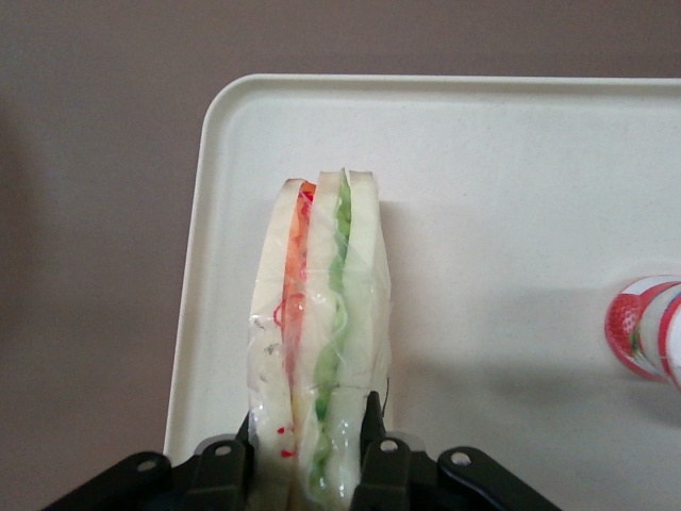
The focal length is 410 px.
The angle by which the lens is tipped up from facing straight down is 14 degrees.
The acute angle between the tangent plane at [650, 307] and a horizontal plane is 86 degrees.
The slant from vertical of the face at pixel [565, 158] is 90 degrees.
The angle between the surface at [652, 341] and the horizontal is 82 degrees.
